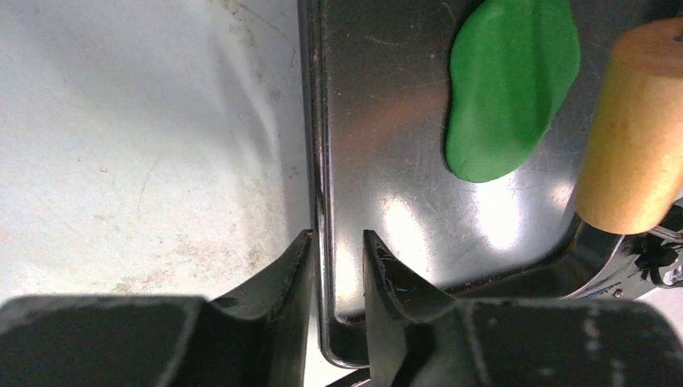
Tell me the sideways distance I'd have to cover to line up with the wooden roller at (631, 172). 12.6 cm to the right
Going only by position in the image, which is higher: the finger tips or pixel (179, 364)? the finger tips
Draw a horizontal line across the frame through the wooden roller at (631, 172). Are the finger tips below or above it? below
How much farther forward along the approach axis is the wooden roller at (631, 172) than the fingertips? 1.9 cm
